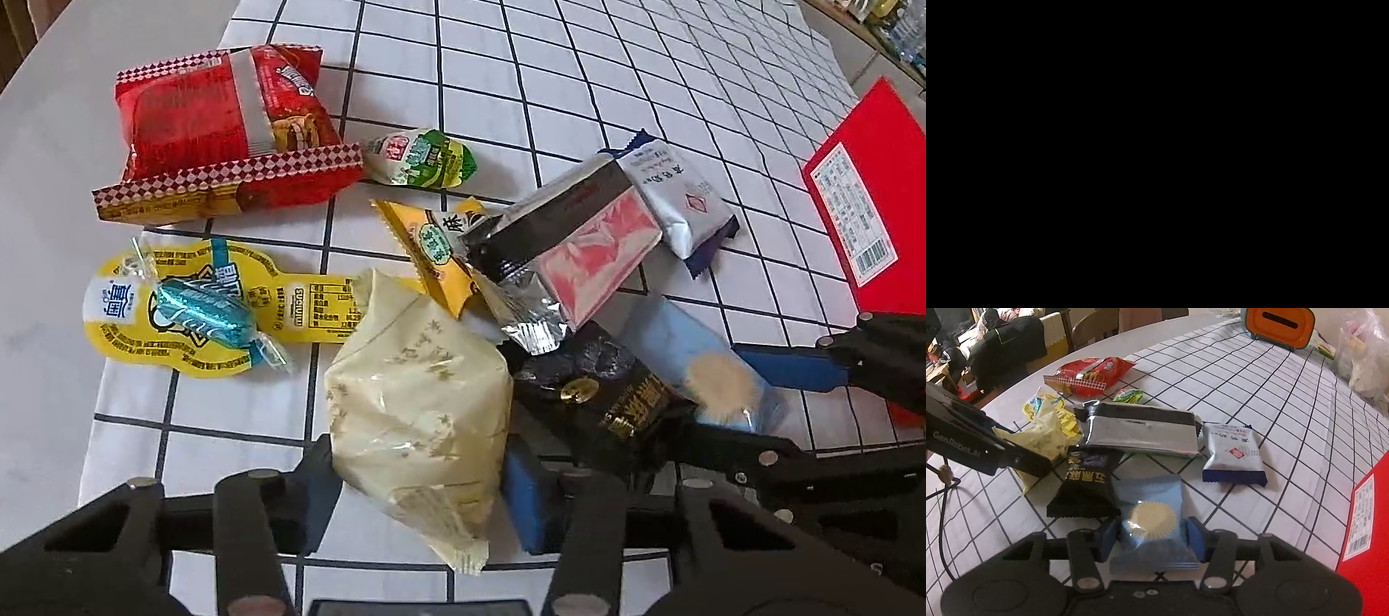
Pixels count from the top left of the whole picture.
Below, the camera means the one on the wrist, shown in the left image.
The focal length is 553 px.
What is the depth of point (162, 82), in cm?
20.2
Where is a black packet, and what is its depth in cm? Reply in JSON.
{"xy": [595, 392], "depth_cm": 17.6}
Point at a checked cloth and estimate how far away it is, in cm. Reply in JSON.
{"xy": [537, 31], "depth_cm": 33.4}
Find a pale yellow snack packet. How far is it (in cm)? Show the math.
Pixel: (417, 406)
Endpoints: (326, 408), (506, 435)
Size in the image = √((506 - 326)² + (435 - 408)²) = 182 px
Actual size ≈ 4.6 cm
Distance = focal length · actual size / size in the image = 553 · 4.6 / 182 = 14.0 cm
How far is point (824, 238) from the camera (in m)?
0.309
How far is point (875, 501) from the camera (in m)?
0.113
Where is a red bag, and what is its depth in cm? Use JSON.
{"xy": [225, 127], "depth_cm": 18.9}
